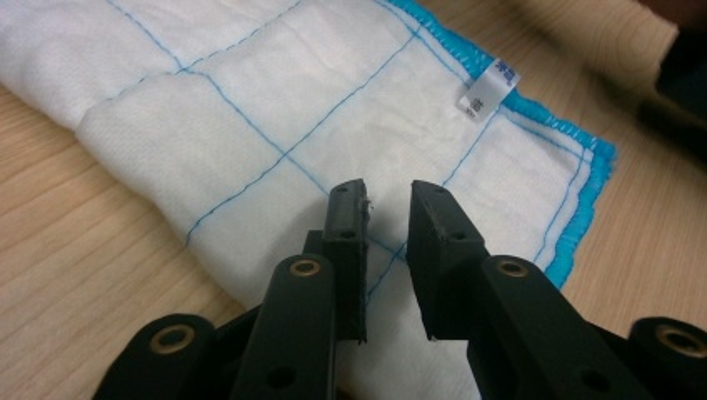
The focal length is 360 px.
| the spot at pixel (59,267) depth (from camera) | 9.2 cm |
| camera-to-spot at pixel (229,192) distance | 10.9 cm |
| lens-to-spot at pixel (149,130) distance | 10.5 cm |
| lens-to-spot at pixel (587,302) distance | 12.5 cm |
